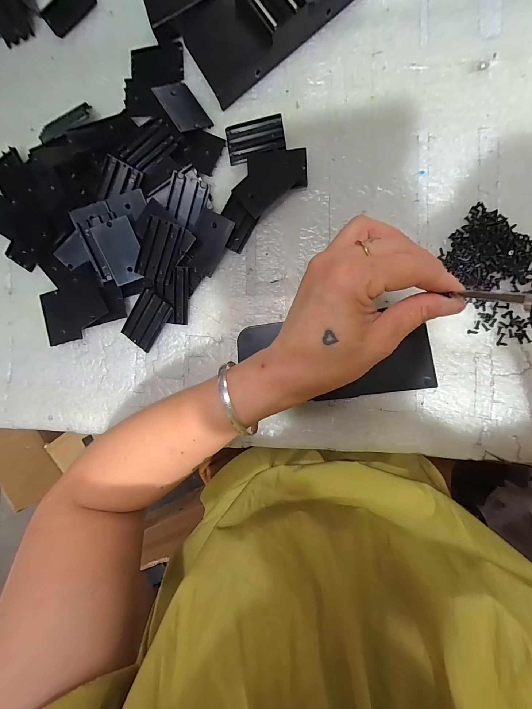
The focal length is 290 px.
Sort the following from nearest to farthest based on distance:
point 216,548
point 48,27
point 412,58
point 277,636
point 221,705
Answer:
point 221,705
point 277,636
point 216,548
point 412,58
point 48,27

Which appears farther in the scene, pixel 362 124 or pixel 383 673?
pixel 362 124

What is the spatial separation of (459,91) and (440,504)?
14.58 inches

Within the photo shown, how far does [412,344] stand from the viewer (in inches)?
9.64

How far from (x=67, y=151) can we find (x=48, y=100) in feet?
0.251

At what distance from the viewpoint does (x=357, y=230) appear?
184 millimetres

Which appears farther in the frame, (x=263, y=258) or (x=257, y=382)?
(x=263, y=258)

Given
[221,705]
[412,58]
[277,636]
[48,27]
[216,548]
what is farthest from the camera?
[48,27]

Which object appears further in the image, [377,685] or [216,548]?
[216,548]

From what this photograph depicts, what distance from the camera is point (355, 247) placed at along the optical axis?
16.9cm

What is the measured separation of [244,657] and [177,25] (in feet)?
1.584

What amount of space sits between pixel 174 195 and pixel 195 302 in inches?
3.91

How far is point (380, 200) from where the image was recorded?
0.874 feet

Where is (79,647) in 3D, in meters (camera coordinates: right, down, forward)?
(-0.100, 0.157, 0.156)

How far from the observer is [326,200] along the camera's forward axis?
272 millimetres

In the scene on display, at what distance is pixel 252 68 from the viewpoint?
270 mm

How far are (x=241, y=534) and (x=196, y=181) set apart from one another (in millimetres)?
307

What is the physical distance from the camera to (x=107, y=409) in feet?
0.981

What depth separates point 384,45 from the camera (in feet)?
0.869

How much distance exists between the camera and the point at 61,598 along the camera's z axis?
0.167 metres

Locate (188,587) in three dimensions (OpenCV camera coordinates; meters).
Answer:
(-0.051, 0.153, 0.191)

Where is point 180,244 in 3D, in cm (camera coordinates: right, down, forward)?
(-7.9, -10.1, 26.8)

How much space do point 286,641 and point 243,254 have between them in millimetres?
279
